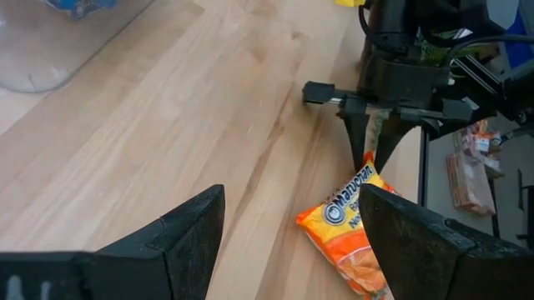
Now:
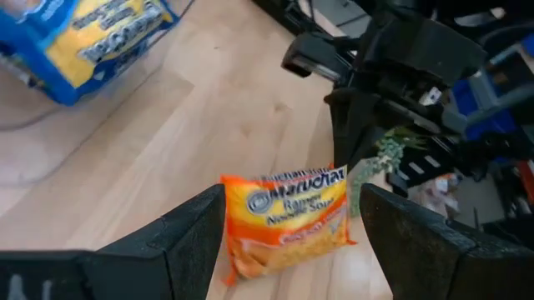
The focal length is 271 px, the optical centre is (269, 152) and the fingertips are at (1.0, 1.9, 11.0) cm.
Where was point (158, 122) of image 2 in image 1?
[167, 42]
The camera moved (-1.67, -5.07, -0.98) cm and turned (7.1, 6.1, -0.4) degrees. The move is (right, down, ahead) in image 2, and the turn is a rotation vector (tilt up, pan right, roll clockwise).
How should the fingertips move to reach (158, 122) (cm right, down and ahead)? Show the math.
Match in image 1: (167, 42)
Lens distortion: small
With the camera's turn undone = (167, 42) rotated by (-7.1, -6.1, 0.4) degrees = (138, 75)
Disparity in y = 75 - 122 = -47 px
Pixels from centre = 75 - 152 = -77 px
Depth = (focal length * move down - pixels from centre * move ahead) / disparity = (271 * (-5.07) - (-77) * (-0.98)) / (-47) = (-1373.97 - 75.46) / (-47) = -1449.43 / (-47) = 30.8 cm
Right of the camera = (x - centre x) * depth / focal length = (158 - 269) * 30.8 / 271 = -12.6 cm
Down from the camera = (y - centre y) * depth / focal length = (122 - 152) * 30.8 / 271 = -3.4 cm
From the fingertips = (right, down, depth) - fingertips = (-12.6, -3.4, 30.8) - (1.0, 1.9, 11.0) = (-13.6, -5.3, 19.8) cm
Would the fingertips close on that exact spot? no
